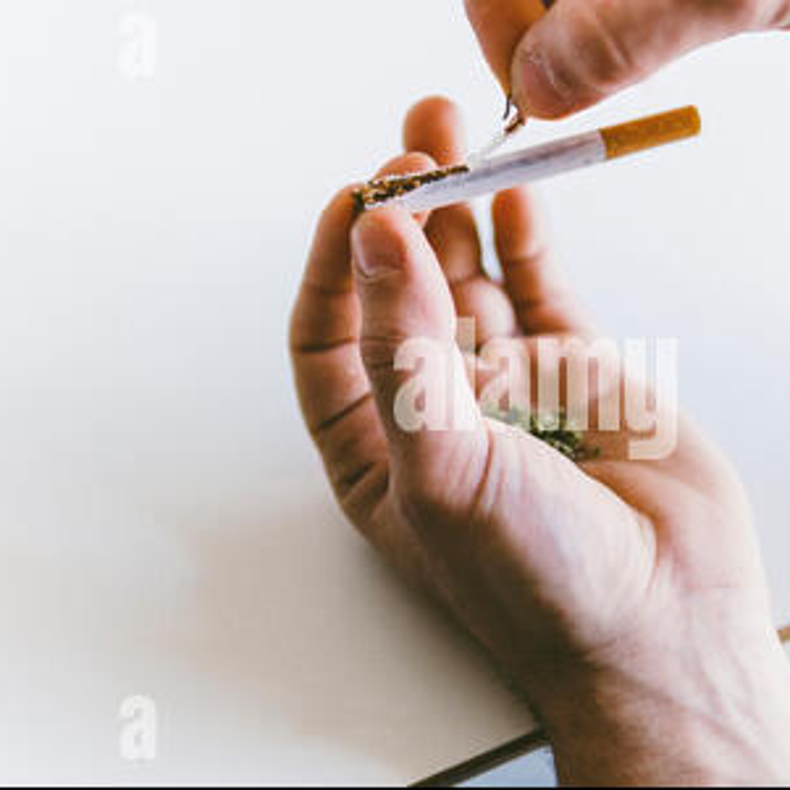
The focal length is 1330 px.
In the real world, how wide is the orange cigarette filter? In mm, please. Leave out the unit. 7
the depth at the orange cigarette filter? In mm, please. Leave out the unit. 293
